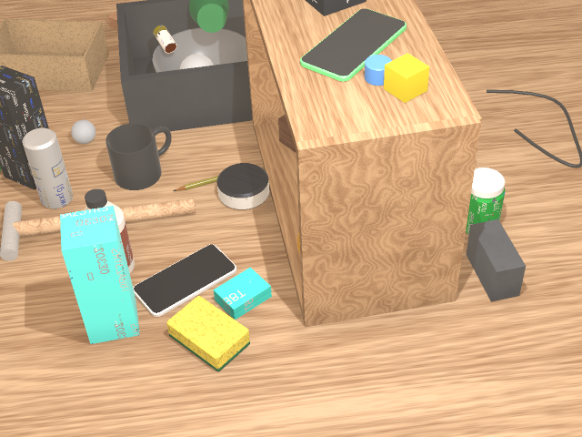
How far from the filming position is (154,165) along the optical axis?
1482 millimetres

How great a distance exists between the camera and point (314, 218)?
3.682ft

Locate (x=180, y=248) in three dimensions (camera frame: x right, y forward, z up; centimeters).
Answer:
(-17.3, 139.2, -4.6)

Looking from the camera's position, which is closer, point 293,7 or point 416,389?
point 416,389

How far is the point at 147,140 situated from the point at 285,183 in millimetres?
251

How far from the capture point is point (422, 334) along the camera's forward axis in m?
1.253

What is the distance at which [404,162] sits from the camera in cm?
108.6

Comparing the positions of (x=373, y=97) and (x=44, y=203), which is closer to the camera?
(x=373, y=97)

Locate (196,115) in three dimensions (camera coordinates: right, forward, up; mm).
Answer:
(-169, 1589, 185)

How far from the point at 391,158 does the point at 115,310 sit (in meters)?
0.440

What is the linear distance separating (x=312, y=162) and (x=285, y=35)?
0.805 ft

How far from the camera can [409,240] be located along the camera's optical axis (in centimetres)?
118.6

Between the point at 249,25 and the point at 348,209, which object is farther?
the point at 249,25

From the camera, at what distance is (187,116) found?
1.587 meters

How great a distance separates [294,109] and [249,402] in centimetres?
39.3

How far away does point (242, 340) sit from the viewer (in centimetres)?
122.8

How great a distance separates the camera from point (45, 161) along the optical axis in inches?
54.81
